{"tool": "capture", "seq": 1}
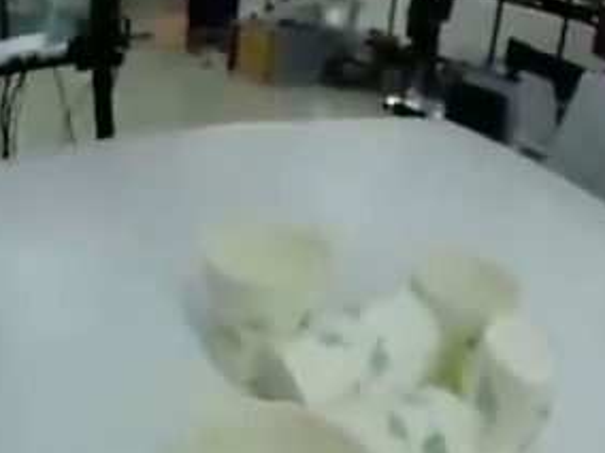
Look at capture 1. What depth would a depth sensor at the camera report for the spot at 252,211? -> 46.8 centimeters
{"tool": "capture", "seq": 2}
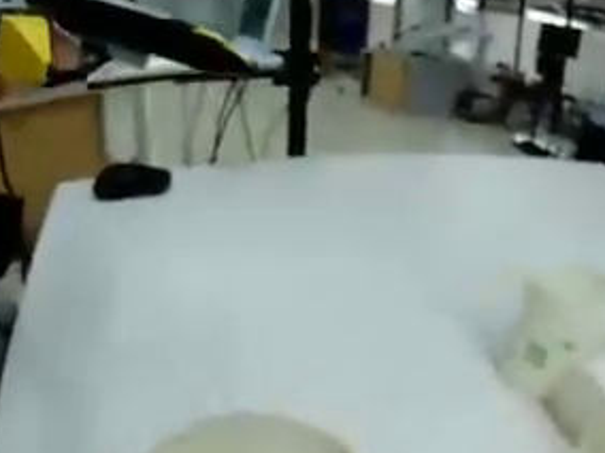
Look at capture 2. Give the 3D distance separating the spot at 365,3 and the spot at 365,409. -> 632.0 centimeters
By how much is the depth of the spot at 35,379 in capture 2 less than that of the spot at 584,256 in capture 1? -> 28.9 centimeters
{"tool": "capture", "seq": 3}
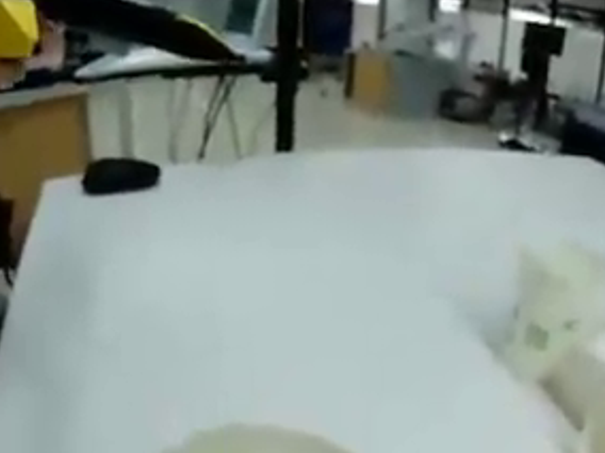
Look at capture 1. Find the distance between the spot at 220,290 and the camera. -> 23.9 centimeters
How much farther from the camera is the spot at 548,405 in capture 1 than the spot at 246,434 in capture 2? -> 7.3 centimeters
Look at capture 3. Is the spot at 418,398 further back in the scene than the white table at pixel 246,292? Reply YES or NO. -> NO
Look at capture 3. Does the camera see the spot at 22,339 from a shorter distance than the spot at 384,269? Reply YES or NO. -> YES
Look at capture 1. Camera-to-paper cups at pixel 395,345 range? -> 22.6 centimeters
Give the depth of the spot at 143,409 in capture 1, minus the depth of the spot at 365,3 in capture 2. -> -540.1 centimeters
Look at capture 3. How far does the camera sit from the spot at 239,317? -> 30.0 centimeters
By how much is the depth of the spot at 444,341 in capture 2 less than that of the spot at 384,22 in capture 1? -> 516.0 centimeters
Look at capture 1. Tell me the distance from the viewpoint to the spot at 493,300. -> 23.7 centimeters
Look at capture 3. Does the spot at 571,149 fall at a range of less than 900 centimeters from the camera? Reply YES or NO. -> YES
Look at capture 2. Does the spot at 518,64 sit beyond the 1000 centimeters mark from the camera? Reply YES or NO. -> NO
